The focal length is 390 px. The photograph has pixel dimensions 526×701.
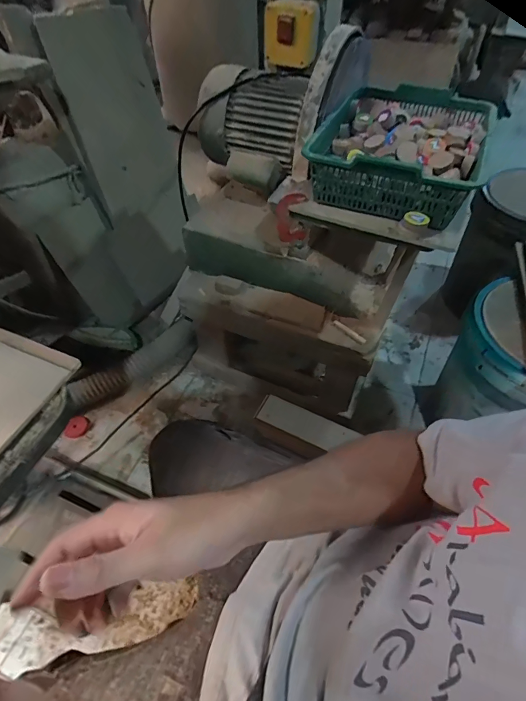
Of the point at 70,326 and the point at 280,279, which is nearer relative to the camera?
the point at 280,279

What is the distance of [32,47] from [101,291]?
57.9 centimetres

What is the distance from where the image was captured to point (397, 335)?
4.058ft

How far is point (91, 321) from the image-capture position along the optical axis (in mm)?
1200

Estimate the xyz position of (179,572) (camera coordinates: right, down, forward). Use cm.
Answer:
(-5.3, 14.0, 24.8)

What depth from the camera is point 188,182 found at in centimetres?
179.5

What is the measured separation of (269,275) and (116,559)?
670 mm

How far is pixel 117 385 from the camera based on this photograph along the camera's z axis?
1068 millimetres

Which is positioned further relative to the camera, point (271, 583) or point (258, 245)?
point (258, 245)

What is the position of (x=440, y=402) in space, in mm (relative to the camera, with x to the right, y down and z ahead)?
(444, 129, 982)

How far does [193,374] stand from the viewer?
3.759ft

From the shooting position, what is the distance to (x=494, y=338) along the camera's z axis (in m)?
0.714

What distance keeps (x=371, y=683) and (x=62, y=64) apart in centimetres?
144.7

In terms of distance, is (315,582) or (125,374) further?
(125,374)

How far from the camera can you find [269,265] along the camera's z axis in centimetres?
80.8

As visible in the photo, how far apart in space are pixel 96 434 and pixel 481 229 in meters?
1.100

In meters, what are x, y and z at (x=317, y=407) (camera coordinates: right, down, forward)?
(0.142, 0.148, 1.021)

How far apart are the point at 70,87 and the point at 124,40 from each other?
9.13 inches

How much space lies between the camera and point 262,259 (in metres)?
0.804

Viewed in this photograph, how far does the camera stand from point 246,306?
83.1cm

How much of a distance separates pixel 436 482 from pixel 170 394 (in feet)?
2.656

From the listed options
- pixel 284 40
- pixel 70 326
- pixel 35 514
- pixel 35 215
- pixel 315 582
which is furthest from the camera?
pixel 70 326

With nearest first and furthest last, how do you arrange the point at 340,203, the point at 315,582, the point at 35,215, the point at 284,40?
the point at 315,582 < the point at 340,203 < the point at 284,40 < the point at 35,215
